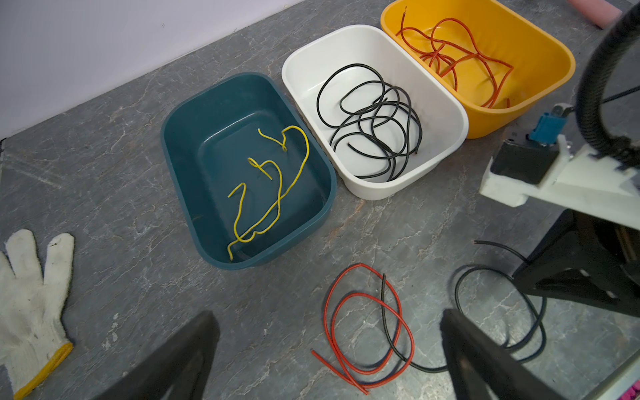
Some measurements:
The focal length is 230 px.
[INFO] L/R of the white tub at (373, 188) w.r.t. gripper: Right.
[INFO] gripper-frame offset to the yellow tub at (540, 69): Right: 12.0 inches, then up: 3.8 inches, then forward: 11.3 inches.
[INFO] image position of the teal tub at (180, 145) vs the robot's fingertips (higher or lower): Higher.
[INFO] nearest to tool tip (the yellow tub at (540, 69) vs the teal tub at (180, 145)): The teal tub.
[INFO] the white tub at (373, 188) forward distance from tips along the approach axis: 6.2 inches.
